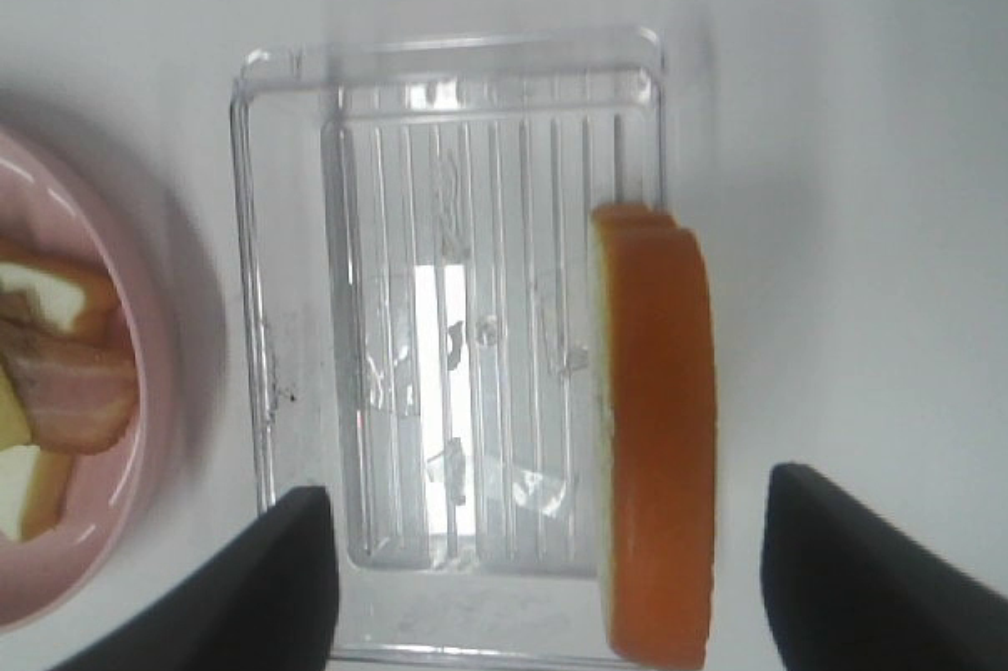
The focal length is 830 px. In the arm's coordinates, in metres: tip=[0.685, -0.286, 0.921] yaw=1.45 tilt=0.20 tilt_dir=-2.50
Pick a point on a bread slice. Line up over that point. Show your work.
Bread slice: pixel (651, 282)
Spot straight below the gripper: (594, 297)
Gap right in the image: about 0.017 m
Gap up in the image: about 0.029 m
Image right, in the arm's axes = (cos(yaw), sin(yaw)) = (cos(1.45), sin(1.45)) = (0.121, 0.993)
Image up, in the arm's axes = (-sin(yaw), cos(yaw)) = (-0.993, 0.121)
Move = gap right * image right + gap up * image up = 0.017 * (0.121, 0.993) + 0.029 * (-0.993, 0.121) = (-0.027, 0.020) m
New position = tip + move = (0.685, -0.286) + (-0.027, 0.020) = (0.658, -0.266) m
Length of the move = sqrt((-0.027)^2 + 0.020^2) = 0.034 m
Already lined up (within 0.02 m)? 0.034 >= 0.02, so no
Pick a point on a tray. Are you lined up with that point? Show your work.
Tray: pixel (421, 181)
Spot straight below the gripper: (594, 297)
Gap right in the image: about -0.064 m
Gap up in the image: about 0.040 m
Image right, in the arm's axes = (cos(yaw), sin(yaw)) = (cos(1.45), sin(1.45)) = (0.121, 0.993)
Image up, in the arm's axes = (-sin(yaw), cos(yaw)) = (-0.993, 0.121)
Move = gap right * image right + gap up * image up = -0.064 * (0.121, 0.993) + 0.040 * (-0.993, 0.121) = (-0.047, -0.059) m
New position = tip + move = (0.685, -0.286) + (-0.047, -0.059) = (0.638, -0.345) m
Length of the move = sqrt((-0.047)^2 + (-0.059)^2) = 0.075 m
Lined up (within 0.02 m)? 0.075 >= 0.02, so no
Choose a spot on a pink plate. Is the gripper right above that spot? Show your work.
Pink plate: pixel (97, 494)
Spot straight below the gripper: (594, 297)
Gap right in the image: about -0.192 m
Gap up in the image: about -0.085 m
Image right, in the arm's axes = (cos(yaw), sin(yaw)) = (cos(1.45), sin(1.45)) = (0.121, 0.993)
Image up, in the arm's axes = (-sin(yaw), cos(yaw)) = (-0.993, 0.121)
Move = gap right * image right + gap up * image up = -0.192 * (0.121, 0.993) + (-0.085) * (-0.993, 0.121) = (0.061, -0.201) m
New position = tip + move = (0.685, -0.286) + (0.061, -0.201) = (0.746, -0.487) m
Length of the move = sqrt(0.061^2 + (-0.201)^2) = 0.210 m
Lined up (within 0.02 m)? 0.210 >= 0.02, so no
